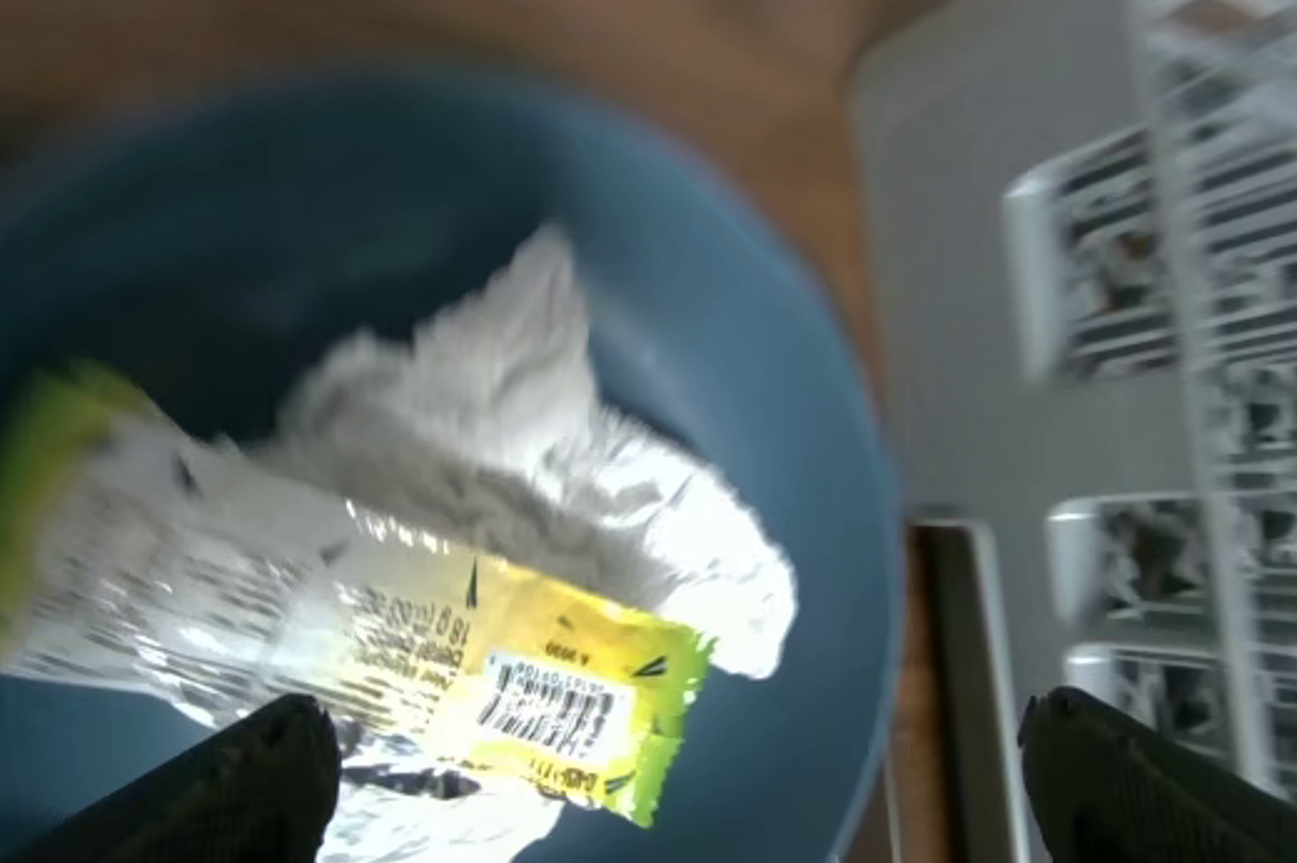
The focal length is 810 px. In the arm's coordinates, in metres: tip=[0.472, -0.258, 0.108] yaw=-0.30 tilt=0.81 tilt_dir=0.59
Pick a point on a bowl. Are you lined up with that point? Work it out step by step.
Bowl: pixel (283, 213)
Going straight down, the gripper lands at: (470, 670)
Offset right in the image ~ -0.035 m
Offset up in the image ~ 0.087 m
Image right, in the arm's axes = (cos(yaw), sin(yaw)) = (cos(-0.30), sin(-0.30)) = (0.955, -0.296)
Image up, in the arm's axes = (-sin(yaw), cos(yaw)) = (0.296, 0.955)
Move = offset right * image right + offset up * image up = -0.035 * (0.955, -0.296) + 0.087 * (0.296, 0.955) = (-0.008, 0.093) m
Target = tip + move = (0.472, -0.258) + (-0.008, 0.093) = (0.464, -0.165) m
Length of the move = sqrt((-0.008)**2 + 0.093**2) = 0.093 m
Lined up (within 0.02 m)? 0.093 >= 0.02, so no
